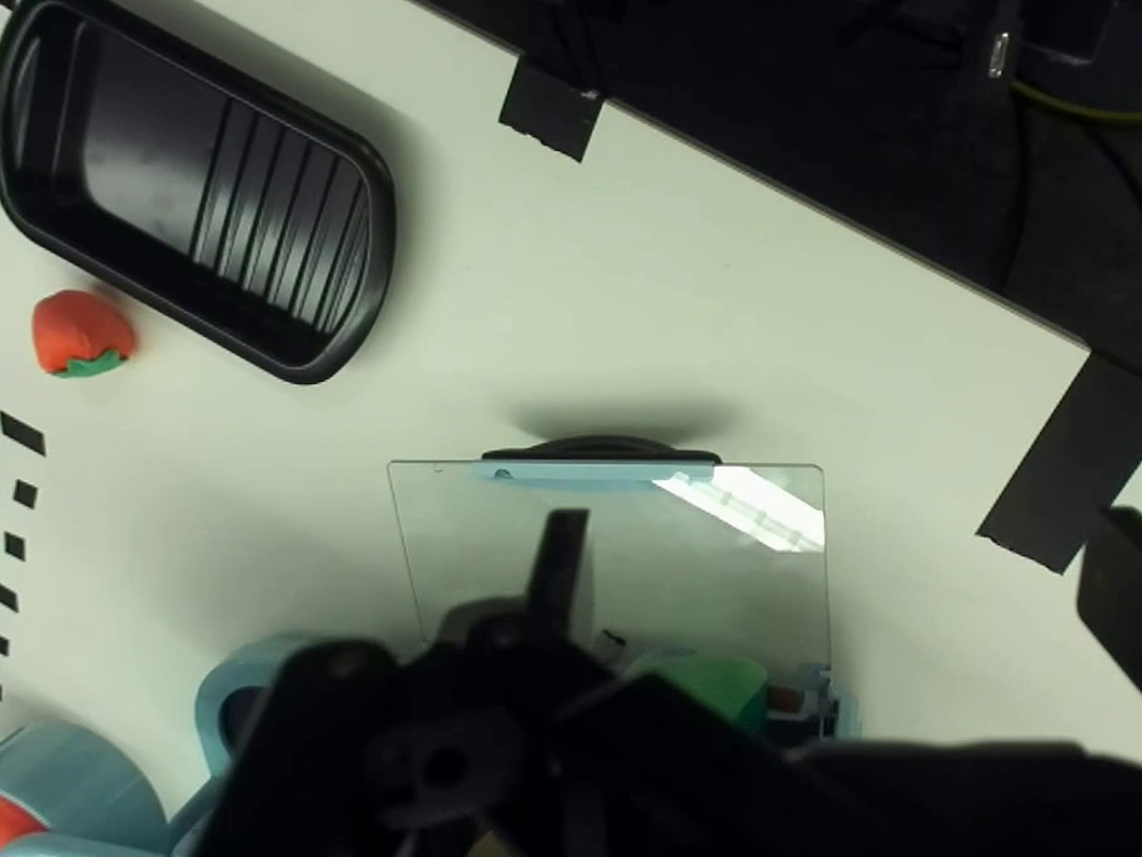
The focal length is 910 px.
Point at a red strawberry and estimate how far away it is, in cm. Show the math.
Pixel: (82, 333)
Opposite edges: (85, 292), (85, 376)
Size in the image = 376 − 292 = 84 px
Actual size ≈ 5.2 cm
Distance = focal length × actual size ÷ size in the image = 910 × 5.2 ÷ 84 = 56.3 cm
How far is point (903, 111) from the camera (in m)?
1.185
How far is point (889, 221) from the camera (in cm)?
123.5
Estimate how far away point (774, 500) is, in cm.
51.8
